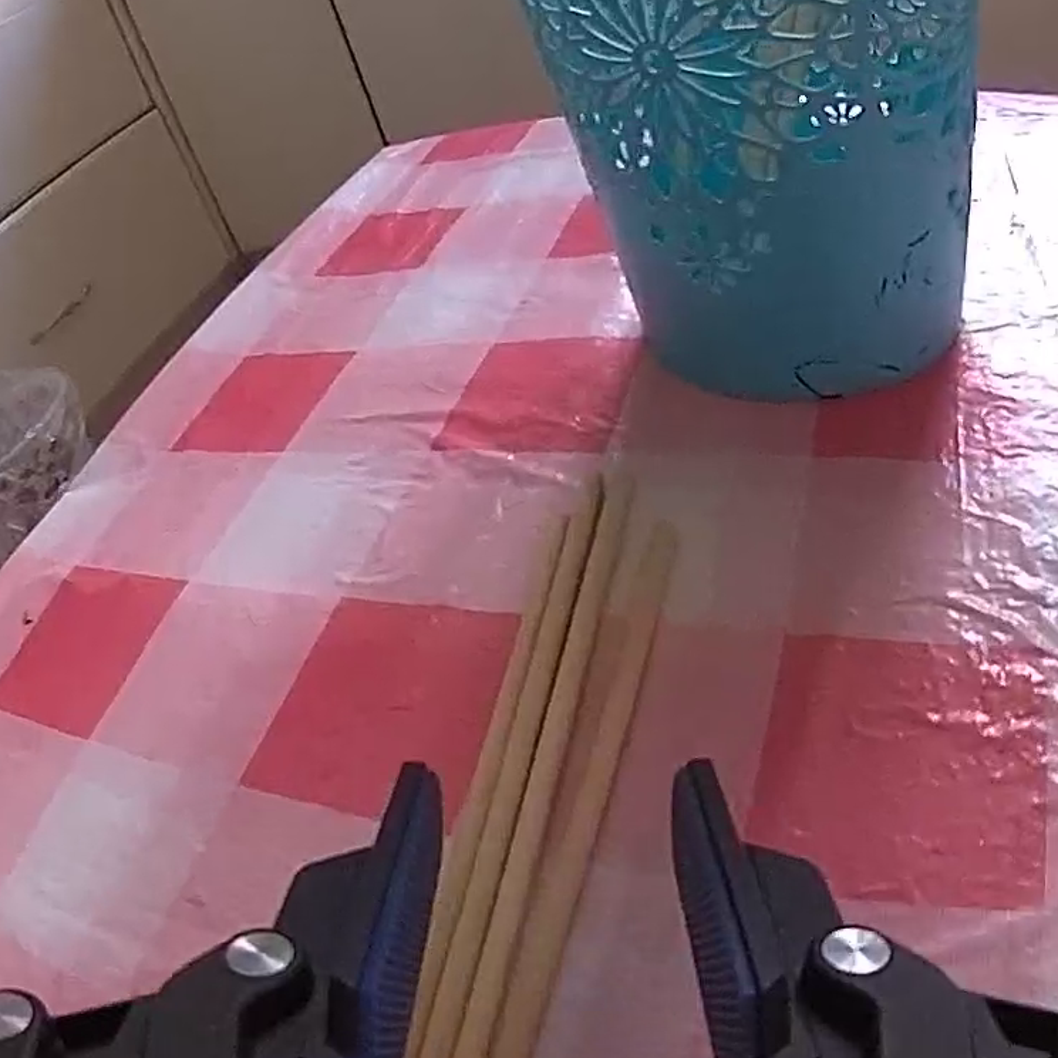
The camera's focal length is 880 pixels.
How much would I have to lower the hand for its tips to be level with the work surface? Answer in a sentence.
The tips are 2.7 cm up.

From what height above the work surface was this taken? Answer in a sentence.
The camera is at 14.2 cm.

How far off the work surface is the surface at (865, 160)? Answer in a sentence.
It's 6.8 cm up.

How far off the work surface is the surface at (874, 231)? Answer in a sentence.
Its height is 4.9 cm.

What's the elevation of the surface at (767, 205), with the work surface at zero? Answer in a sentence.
It's 6.0 cm up.

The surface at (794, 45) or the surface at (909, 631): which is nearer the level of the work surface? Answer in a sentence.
The surface at (909, 631) is lower.

